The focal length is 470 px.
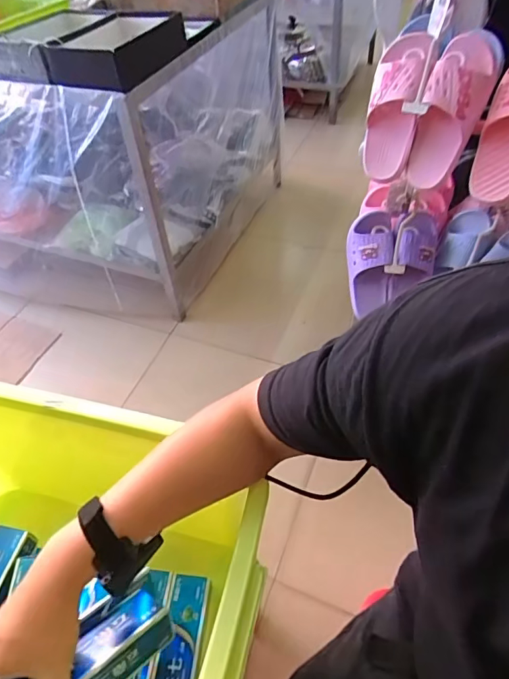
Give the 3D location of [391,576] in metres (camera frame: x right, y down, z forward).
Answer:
(0.309, 0.536, 1.063)

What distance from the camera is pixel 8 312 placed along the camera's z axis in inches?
68.58

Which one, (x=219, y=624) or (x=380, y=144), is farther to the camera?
(x=380, y=144)

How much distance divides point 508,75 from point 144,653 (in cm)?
90.8

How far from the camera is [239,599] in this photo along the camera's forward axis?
1.378ft

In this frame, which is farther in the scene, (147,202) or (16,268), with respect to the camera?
(16,268)

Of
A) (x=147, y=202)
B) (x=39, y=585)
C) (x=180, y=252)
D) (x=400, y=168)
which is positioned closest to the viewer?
(x=39, y=585)

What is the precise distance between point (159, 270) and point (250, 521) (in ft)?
3.949

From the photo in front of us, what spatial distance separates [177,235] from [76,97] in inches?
19.90

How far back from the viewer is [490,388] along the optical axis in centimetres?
24.0

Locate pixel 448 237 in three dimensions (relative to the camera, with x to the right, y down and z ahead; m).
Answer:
(0.404, -0.213, 0.986)

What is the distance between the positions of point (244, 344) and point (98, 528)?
1.217 metres

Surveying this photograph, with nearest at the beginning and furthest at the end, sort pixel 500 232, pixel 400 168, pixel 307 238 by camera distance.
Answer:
pixel 400 168 < pixel 500 232 < pixel 307 238

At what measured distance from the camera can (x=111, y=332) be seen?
1679mm

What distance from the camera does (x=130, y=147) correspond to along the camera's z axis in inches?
48.55

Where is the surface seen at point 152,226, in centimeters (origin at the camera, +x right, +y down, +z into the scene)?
(-31.6, -35.2, 144.9)

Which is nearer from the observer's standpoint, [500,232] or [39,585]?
[39,585]

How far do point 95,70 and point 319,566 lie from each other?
1.273 metres

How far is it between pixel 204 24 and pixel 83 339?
108.1cm

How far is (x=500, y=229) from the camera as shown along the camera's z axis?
993 mm

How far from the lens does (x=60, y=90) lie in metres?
1.145

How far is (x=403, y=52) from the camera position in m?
0.756

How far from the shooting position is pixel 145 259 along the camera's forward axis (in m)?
1.523
